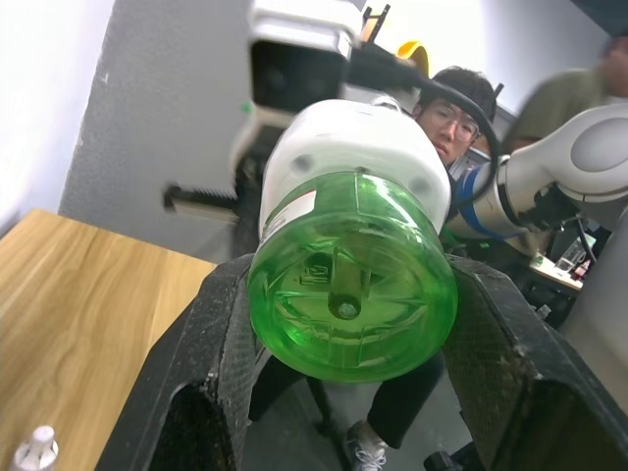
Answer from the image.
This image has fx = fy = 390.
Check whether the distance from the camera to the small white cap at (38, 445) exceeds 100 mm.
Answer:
yes
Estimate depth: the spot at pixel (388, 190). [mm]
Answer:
87 mm
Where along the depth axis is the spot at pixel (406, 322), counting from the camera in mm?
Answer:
82 mm
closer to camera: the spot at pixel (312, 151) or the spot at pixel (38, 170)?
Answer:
the spot at pixel (312, 151)
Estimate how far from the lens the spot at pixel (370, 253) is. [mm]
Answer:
75 mm
